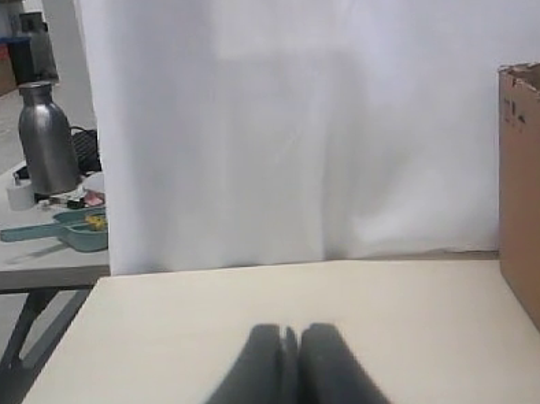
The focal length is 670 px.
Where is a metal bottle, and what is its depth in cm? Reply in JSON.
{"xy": [45, 130], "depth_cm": 106.4}
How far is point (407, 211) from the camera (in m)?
0.682
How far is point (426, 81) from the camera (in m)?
0.630
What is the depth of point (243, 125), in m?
0.654
